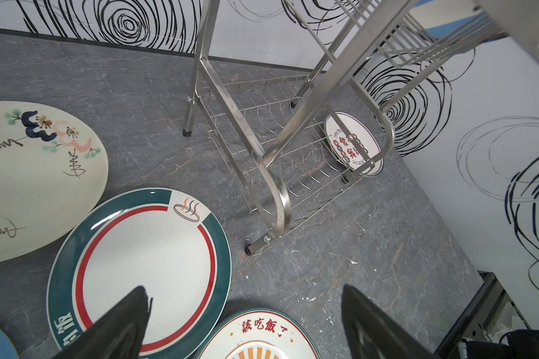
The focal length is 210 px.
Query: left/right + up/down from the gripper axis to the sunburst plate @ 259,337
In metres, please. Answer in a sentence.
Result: Lining up the fingers on the sunburst plate @ 259,337 means moving them 0.020 metres right and 0.224 metres down.
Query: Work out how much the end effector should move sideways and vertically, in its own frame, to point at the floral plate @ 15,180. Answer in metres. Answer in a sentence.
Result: In the end effector's frame, pointing the fingers straight at the floral plate @ 15,180 calls for a shift of 0.281 metres left and 0.031 metres down.
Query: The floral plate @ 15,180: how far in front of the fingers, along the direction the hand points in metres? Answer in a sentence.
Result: To be level with the floral plate @ 15,180, the gripper must still advance 0.168 metres.
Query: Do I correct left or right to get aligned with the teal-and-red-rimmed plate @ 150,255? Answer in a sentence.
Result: With respect to the fingers, the teal-and-red-rimmed plate @ 150,255 is located on the left.
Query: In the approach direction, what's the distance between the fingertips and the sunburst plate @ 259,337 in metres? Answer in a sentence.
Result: The axial distance from the jaws to the sunburst plate @ 259,337 is 0.099 metres.
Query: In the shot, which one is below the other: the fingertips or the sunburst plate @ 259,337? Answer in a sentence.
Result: The sunburst plate @ 259,337 appears below the fingertips in the shot.
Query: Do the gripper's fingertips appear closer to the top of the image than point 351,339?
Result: Yes.
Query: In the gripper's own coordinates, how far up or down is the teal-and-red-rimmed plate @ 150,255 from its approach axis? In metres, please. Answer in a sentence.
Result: The TCP, moving up or down in the gripper's frame to center on the teal-and-red-rimmed plate @ 150,255, needs to go 0.126 metres down.
